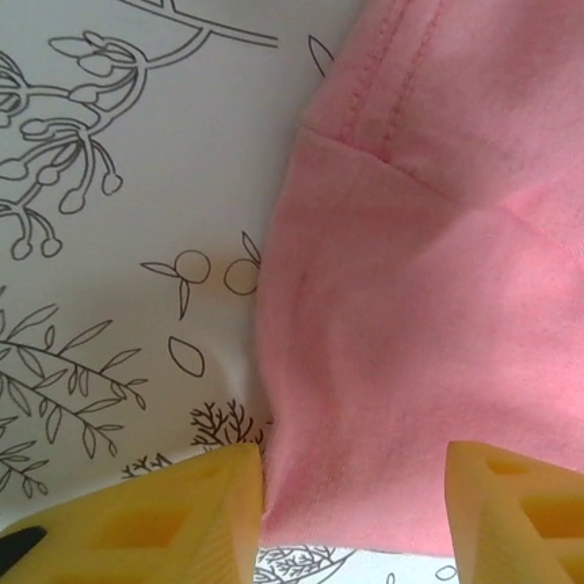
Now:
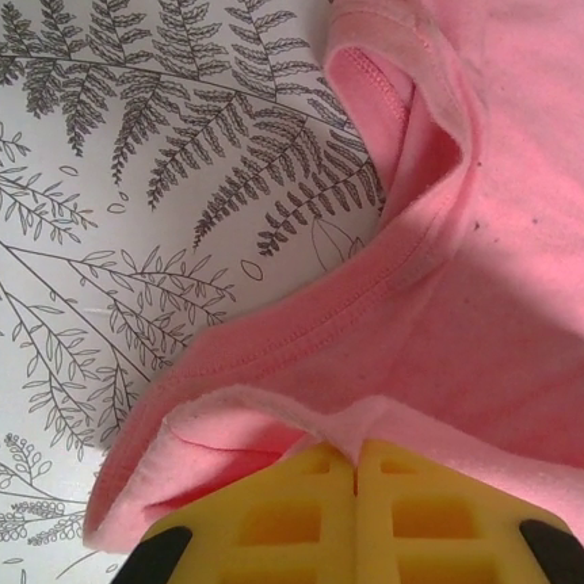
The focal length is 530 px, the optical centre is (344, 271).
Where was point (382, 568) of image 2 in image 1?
on the gripper
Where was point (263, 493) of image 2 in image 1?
on the gripper
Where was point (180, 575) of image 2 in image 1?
on the gripper
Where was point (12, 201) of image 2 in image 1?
out of view
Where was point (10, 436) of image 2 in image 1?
out of view
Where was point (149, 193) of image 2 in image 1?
out of view
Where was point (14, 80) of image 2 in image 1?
out of view
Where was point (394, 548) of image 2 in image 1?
on the gripper
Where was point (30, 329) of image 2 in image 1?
out of view
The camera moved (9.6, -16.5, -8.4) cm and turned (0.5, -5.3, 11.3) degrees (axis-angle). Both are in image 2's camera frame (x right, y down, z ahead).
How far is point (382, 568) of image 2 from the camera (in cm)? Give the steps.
Match in image 1: it moves with the camera, so can't triangulate
Depth by eye: about 5.6 cm
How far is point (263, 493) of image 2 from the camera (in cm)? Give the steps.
Match in image 1: it moves with the camera, so can't triangulate
Depth by eye: about 7.2 cm
